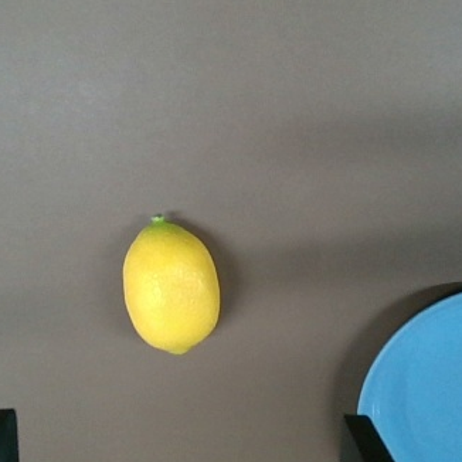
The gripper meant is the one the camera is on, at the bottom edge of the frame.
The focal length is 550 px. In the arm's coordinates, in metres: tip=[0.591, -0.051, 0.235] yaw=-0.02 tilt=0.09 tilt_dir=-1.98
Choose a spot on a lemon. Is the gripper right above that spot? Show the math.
Lemon: at (170, 279)
Where the gripper would land: (208, 278)
Gap right in the image ≈ -0.023 m
Gap up in the image ≈ 0.002 m
Image right, in the arm's axes = (cos(yaw), sin(yaw)) = (cos(-0.02), sin(-0.02)) = (1.000, -0.020)
Image up, in the arm's axes = (-sin(yaw), cos(yaw)) = (0.020, 1.000)
Move = gap right × image right + gap up × image up = -0.023 × (1.000, -0.020) + 0.002 × (0.020, 1.000) = (-0.023, 0.002) m
Goal = tip + move = (0.591, -0.051) + (-0.023, 0.002) = (0.568, -0.049) m
Distance to move = √((-0.023)² + 0.002²) = 0.023 m
Lined up (within 0.02 m)? 0.023 ≥ 0.02, so no
